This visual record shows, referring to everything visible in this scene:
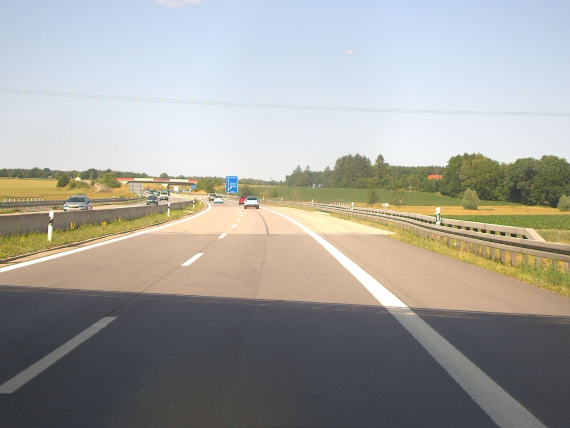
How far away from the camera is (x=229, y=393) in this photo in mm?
9529

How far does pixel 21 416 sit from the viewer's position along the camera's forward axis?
852 centimetres

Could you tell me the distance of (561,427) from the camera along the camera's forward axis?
805 centimetres

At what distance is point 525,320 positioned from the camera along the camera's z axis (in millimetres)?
15314

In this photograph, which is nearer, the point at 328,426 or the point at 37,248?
the point at 328,426

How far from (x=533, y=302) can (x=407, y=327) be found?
4221 mm

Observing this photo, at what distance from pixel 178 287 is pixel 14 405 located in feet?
37.5

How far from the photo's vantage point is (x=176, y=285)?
2132 centimetres

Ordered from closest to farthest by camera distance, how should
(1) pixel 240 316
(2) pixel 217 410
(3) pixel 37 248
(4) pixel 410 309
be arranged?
(2) pixel 217 410 → (1) pixel 240 316 → (4) pixel 410 309 → (3) pixel 37 248

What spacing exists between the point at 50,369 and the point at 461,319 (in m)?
6.32

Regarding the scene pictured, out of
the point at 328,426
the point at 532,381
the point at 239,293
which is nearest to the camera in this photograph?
the point at 328,426

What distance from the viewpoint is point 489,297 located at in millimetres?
18868

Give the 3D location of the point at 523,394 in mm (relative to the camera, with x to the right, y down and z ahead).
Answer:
(1826, 1369, 9335)

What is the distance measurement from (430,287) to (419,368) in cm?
1005

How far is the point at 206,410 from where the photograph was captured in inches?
348

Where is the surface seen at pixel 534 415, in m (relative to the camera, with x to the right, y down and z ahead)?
(1.77, 1.41, 8.63)

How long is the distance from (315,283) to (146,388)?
39.4 ft

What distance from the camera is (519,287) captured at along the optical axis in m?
20.7

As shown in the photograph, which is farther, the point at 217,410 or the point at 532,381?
the point at 532,381

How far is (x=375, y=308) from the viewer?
16836mm

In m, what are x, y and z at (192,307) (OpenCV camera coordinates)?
(-1.30, 1.30, 17.12)

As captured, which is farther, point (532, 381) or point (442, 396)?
point (532, 381)

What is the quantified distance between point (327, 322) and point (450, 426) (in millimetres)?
6932
